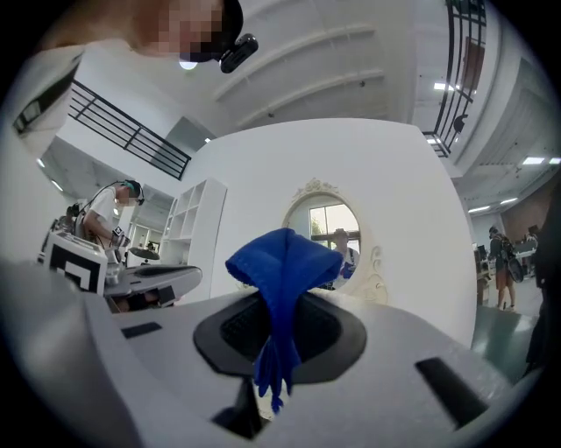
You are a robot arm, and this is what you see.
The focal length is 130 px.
Find which of the surface at (377, 296) and the surface at (200, 217) lies farther from the camera. Answer: The surface at (200, 217) is deeper.
Along the viewing direction, how far away is the surface at (348, 290)? Answer: It's 54.1 centimetres away.
Roughly how much farther back than the surface at (178, 234) is the surface at (200, 170)? Answer: 85.8 centimetres.
What distance separates the surface at (268, 224) from the camera? Answer: I'd say 93.9 centimetres.
What is the distance between the surface at (268, 224) and the surface at (377, 296), measured point to point? Answer: Roughly 77.1 centimetres in a straight line.
